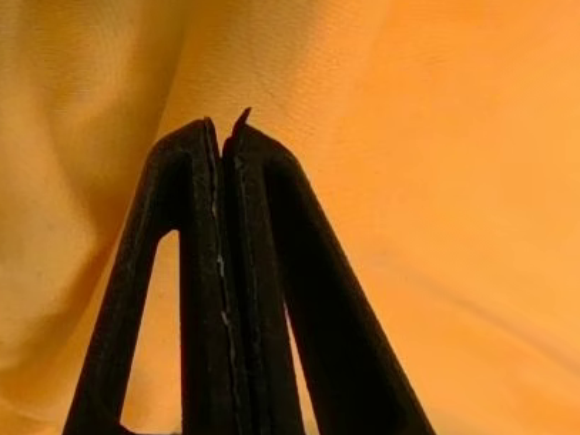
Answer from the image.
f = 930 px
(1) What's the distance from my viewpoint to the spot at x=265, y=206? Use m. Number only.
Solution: 0.107
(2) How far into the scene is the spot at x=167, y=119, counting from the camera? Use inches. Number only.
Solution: 5.4
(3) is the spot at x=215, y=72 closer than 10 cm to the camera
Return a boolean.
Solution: False
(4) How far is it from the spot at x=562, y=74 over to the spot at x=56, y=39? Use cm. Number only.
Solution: 9.1
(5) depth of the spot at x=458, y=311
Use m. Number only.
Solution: 0.191
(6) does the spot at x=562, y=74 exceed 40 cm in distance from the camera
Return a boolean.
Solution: False
